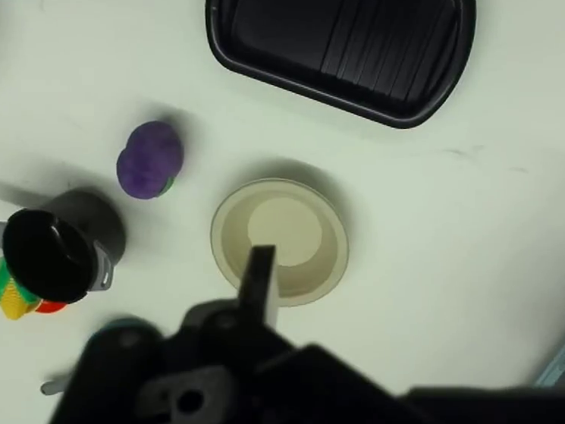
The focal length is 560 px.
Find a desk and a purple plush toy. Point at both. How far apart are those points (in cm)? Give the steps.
Desk: at (494, 224), depth ≈ 61.2 cm
Purple plush toy: at (150, 158), depth ≈ 57.0 cm
Gap across the image ≈ 37.3 cm
Depth gap = 61.2 − 57.0 = 4.2 cm
Straight-line distance = √(gap across the image² + depth gap²) = √(37.3² + 4.2²) = 37.5 cm
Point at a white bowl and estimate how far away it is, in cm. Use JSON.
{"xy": [291, 224], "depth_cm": 64.4}
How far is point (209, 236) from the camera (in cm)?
67.5
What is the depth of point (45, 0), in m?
0.593
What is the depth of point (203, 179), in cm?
64.7
